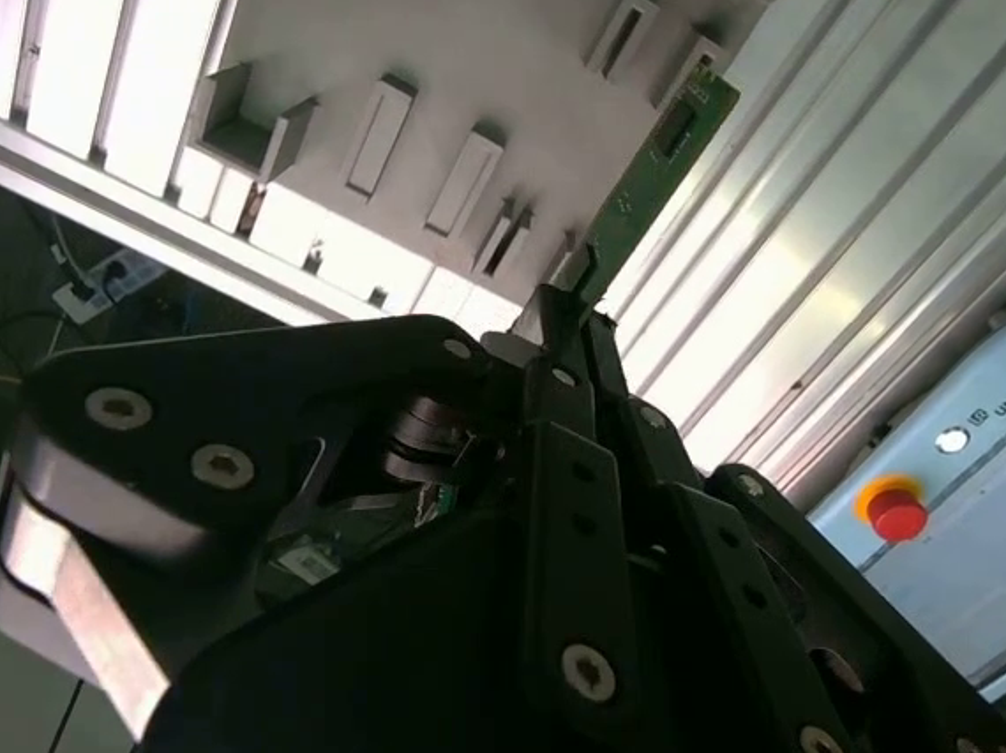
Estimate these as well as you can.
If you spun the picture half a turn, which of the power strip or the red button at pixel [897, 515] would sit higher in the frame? The red button.
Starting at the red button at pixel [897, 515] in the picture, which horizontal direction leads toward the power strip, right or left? Left.
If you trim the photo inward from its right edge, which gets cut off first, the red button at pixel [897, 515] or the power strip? The red button.
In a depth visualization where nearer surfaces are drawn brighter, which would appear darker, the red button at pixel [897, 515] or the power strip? The power strip.
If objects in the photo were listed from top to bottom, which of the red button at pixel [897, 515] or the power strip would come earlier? The power strip.
